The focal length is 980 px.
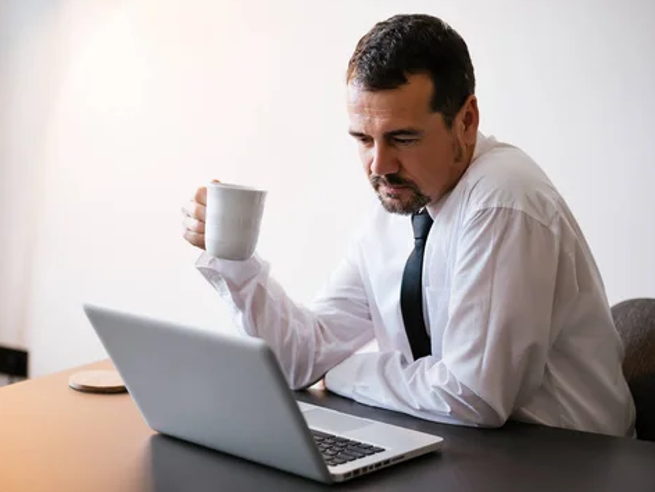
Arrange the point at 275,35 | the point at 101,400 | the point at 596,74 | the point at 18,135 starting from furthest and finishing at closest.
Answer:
the point at 18,135, the point at 275,35, the point at 596,74, the point at 101,400

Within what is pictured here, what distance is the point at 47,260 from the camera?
3.13 metres

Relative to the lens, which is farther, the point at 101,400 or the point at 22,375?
the point at 22,375

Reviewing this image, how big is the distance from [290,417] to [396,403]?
0.39 m

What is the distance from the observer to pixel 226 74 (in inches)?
107

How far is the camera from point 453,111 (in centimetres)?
158

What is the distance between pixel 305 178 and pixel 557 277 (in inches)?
47.2

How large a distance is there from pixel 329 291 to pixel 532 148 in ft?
2.37

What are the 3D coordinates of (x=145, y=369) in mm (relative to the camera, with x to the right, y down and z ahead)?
(-225, 151, 1202)

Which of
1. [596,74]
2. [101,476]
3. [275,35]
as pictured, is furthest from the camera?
[275,35]

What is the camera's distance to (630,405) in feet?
5.20

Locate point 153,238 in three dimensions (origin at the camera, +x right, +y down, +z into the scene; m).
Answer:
(-0.52, -0.02, 2.89)

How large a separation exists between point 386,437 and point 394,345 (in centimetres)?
52

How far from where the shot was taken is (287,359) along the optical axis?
1.60 m

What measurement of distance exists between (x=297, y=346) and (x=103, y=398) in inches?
13.8

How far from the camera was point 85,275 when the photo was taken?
305 centimetres

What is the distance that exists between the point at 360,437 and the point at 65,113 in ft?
6.88

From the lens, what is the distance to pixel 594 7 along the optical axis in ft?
7.15

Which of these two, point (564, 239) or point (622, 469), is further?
point (564, 239)

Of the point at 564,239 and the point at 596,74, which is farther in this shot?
the point at 596,74

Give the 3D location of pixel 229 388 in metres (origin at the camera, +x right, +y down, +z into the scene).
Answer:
(-0.11, 0.16, 1.09)

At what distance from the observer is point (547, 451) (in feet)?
4.01

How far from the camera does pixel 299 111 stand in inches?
103
